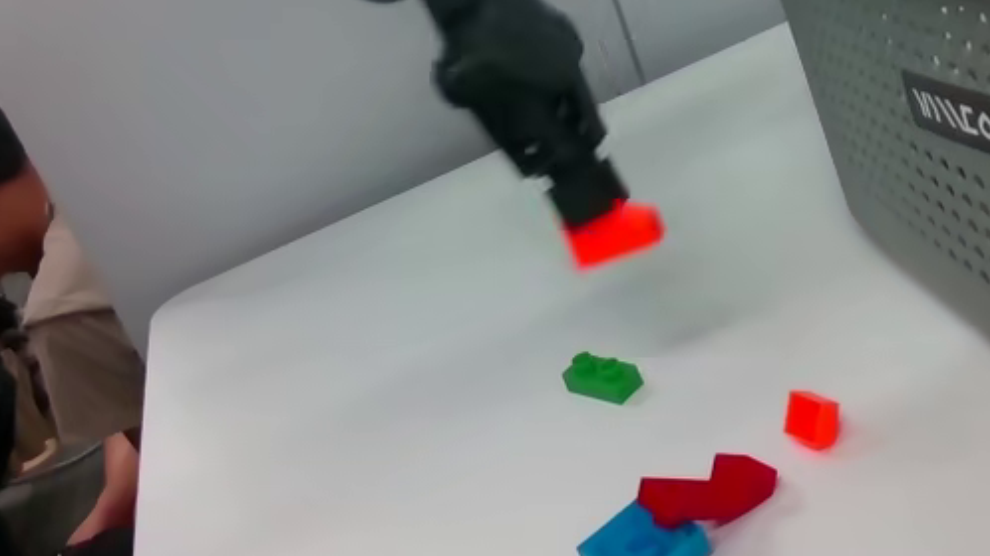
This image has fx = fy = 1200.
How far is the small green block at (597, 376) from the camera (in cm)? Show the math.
True size ~ 3.3 cm
Endpoints: (568, 369), (638, 386)
Size in the image = sqrt((638 - 568)**2 + (386 - 369)**2) = 72 px
Distance from the camera = focal length * true size / size in the image = 1200 * 3.3 / 72 = 55.0 cm
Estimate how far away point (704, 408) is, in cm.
48.1
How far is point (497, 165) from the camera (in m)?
0.795
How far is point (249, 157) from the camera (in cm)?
80.7
